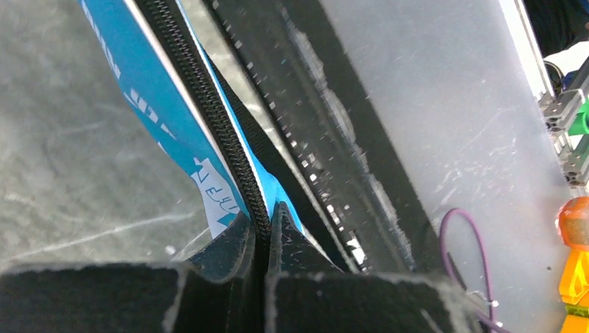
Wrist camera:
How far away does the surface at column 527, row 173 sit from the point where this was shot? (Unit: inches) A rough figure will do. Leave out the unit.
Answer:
22
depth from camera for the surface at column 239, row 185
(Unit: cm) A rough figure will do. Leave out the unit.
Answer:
11
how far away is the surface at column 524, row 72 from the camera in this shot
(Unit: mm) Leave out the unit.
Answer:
590
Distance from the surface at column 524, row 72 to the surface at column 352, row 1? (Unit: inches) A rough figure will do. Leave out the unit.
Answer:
16
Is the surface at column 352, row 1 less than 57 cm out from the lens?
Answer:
Yes.
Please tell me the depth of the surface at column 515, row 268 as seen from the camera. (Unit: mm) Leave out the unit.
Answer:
520
